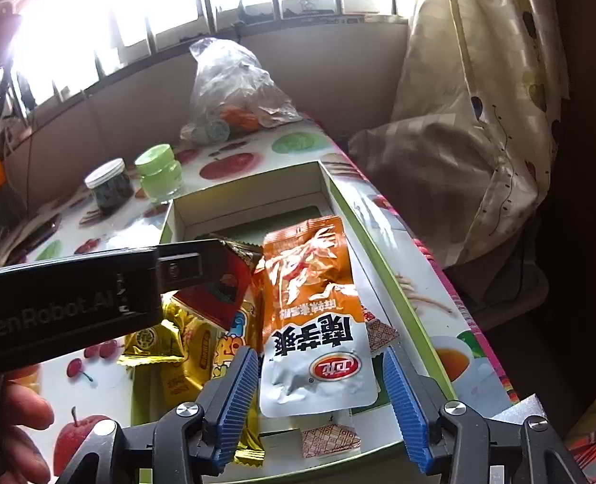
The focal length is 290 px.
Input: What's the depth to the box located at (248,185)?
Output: Estimated at 27.3 cm.
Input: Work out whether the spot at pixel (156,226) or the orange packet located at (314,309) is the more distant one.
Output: The spot at pixel (156,226) is the farther one.
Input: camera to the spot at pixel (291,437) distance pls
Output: Around 12.0 cm.
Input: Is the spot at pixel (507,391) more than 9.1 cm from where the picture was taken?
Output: yep
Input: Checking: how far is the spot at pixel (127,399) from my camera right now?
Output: 15.0 cm or so.
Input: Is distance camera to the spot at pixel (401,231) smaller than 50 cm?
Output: yep
